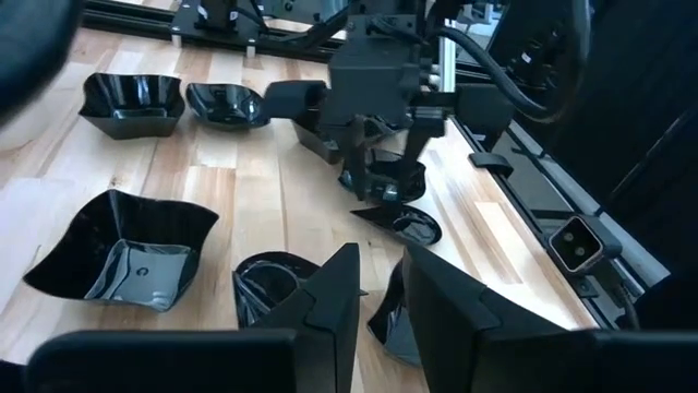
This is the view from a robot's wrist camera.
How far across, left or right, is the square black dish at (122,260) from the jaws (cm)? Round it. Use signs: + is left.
18
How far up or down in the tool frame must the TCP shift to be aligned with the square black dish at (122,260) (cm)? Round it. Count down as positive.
7
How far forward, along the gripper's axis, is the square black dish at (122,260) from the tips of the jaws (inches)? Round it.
5
